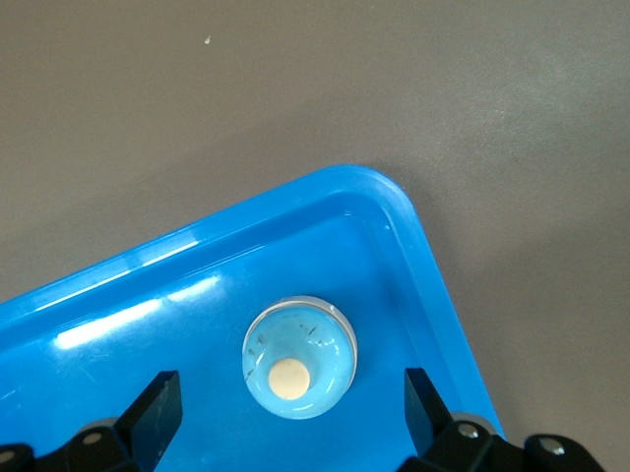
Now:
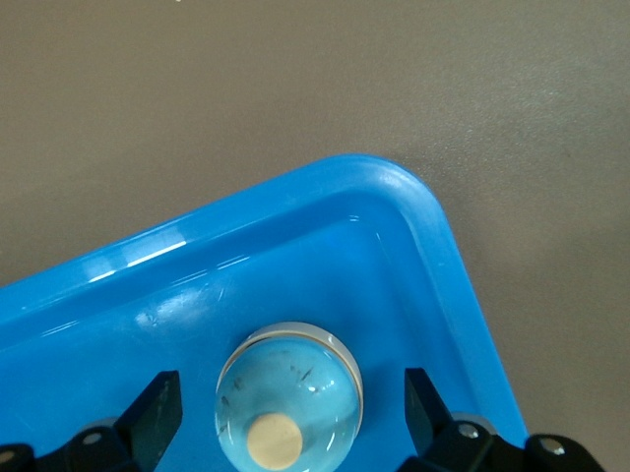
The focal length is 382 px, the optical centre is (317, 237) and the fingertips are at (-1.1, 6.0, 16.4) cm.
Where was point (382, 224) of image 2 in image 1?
[370, 218]
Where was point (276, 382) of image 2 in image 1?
[290, 336]
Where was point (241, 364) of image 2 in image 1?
[263, 325]
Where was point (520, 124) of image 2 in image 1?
[478, 136]
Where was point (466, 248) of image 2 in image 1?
[436, 236]
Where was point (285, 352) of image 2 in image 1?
[296, 315]
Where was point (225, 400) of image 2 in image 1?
[251, 351]
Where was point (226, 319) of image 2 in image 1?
[249, 294]
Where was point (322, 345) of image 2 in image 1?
[324, 312]
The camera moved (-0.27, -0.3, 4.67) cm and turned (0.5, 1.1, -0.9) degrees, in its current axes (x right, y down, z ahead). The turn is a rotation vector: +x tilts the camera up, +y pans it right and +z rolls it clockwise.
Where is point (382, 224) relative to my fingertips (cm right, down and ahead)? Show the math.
In image 1: (370, 218)
Lens distortion: small
Corrected for the turn = (370, 218) rotated by (-0.5, -1.1, 0.9) degrees = (363, 222)
Parallax in x = 363 - 382 = -19 px
Pixels from centre = 363 - 317 = 46 px
Depth = (focal length × move right - pixels from centre × move ahead) / parallax = (382 × (-0.27) - 46 × 4.67) / (-19) = (-103.14 - 214.82) / (-19) = -317.96 / (-19) = 16.7 cm
Right of the camera = (x - centre x) × depth / focal length = (382 - 317) × 16.7 / 382 = 2.8 cm
Down from the camera = (y - centre y) × depth / focal length = (224 - 237) × 16.7 / 382 = -0.6 cm
From the fingertips = (right, down, depth) - fingertips = (2.8, -0.6, 16.7) - (-1.1, 6.0, 16.4) = (3.9, -6.6, 0.3) cm
Would closing now pinch that exact spot? no
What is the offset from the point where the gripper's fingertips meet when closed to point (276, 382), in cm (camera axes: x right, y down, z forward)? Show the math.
In image 1: (290, 336)
Lens distortion: small
Corrected for the turn = (290, 336) rotated by (-0.5, -1.1, 0.9) degrees = (281, 339)
Parallax in y = 339 - 382 = -43 px
Pixels from centre = 339 - 237 = 102 px
Depth = (focal length × move down - pixels from centre × move ahead) / parallax = (382 × (-0.3) - 102 × 4.67) / (-43) = (-114.6 - 476.34) / (-43) = -590.94 / (-43) = 13.7 cm
Right of the camera = (x - centre x) × depth / focal length = (276 - 317) × 13.7 / 382 = -1.5 cm
Down from the camera = (y - centre y) × depth / focal length = (382 - 237) × 13.7 / 382 = 5.2 cm
From the fingertips = (right, down, depth) - fingertips = (-1.5, 5.2, 13.7) - (-1.1, 6.0, 16.4) = (-0.4, -0.8, -2.7) cm
Would closing now pinch that exact spot? maybe
